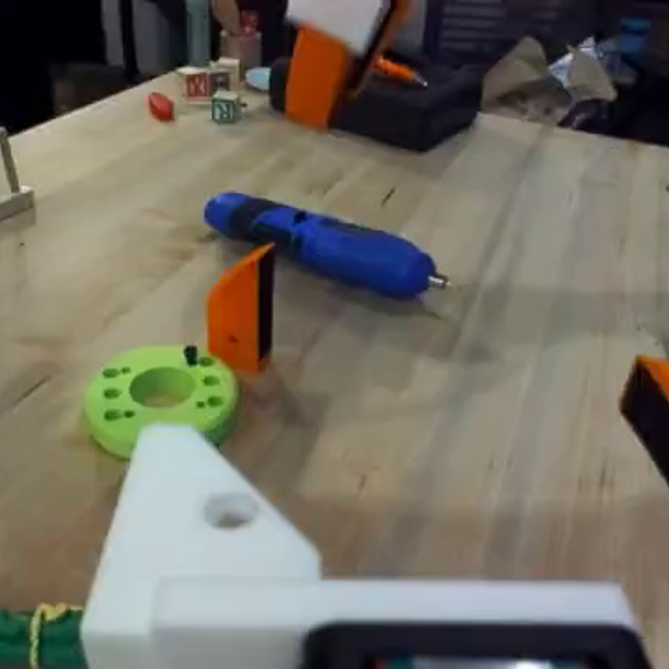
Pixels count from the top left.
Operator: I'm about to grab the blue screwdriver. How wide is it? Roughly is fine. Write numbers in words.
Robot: four centimetres
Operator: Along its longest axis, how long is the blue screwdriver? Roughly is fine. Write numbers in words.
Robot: twenty-two centimetres
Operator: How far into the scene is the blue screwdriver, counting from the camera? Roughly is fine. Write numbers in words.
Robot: fifty-two centimetres
